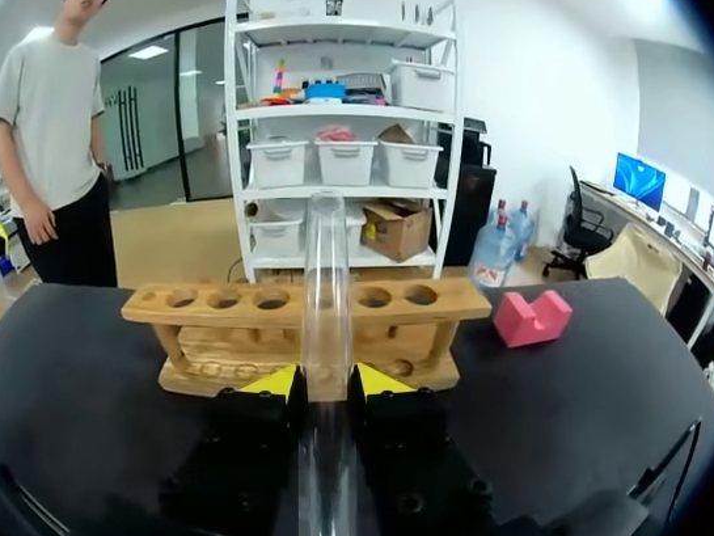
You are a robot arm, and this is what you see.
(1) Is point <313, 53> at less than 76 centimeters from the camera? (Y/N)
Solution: N
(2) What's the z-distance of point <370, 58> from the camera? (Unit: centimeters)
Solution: 138.0 centimeters
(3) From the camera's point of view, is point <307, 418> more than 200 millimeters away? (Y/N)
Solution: N
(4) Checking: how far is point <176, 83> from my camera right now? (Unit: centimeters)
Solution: 215.2 centimeters
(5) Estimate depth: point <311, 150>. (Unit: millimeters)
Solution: 1474 millimeters
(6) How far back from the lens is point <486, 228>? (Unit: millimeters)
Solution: 1550 millimeters
